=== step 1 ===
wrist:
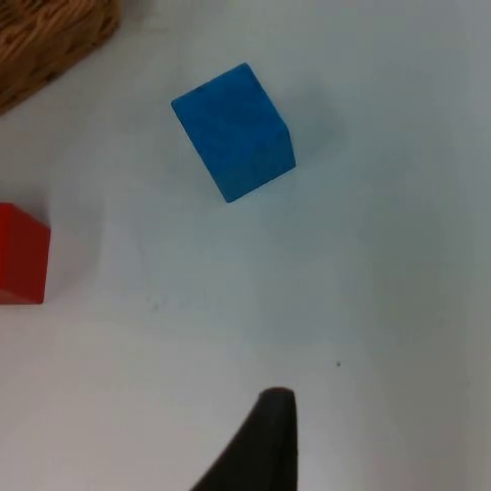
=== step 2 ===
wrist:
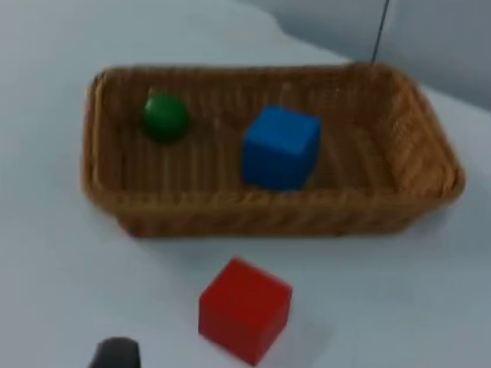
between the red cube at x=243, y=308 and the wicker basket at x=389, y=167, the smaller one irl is the red cube.
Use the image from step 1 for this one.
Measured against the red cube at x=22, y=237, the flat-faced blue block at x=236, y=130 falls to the right in the image.
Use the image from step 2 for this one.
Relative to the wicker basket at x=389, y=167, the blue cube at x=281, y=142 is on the left in the image.
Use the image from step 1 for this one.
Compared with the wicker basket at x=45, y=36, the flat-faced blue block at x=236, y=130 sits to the right in the photo.
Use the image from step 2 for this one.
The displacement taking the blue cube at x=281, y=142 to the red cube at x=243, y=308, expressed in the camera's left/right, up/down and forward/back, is 0.042 m left, 0.120 m down and 0.086 m back.
